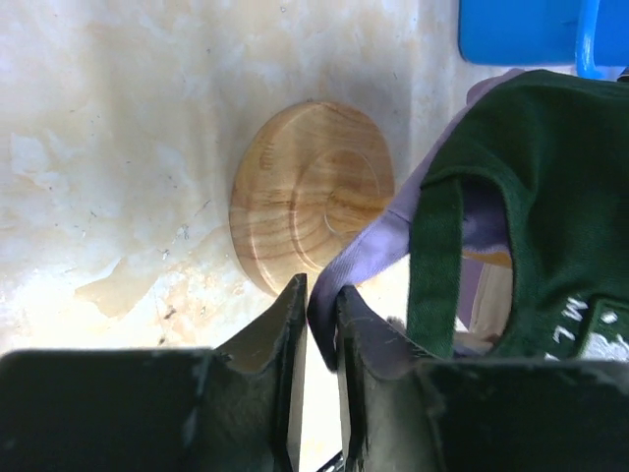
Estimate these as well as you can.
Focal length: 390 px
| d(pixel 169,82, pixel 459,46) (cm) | 31.7 |
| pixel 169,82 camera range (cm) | 20.7 |
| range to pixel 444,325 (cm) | 13.1 |
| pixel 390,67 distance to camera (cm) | 33.1 |
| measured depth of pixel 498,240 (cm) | 14.1 |
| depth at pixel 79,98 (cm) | 18.0 |
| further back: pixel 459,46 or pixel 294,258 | pixel 459,46 |
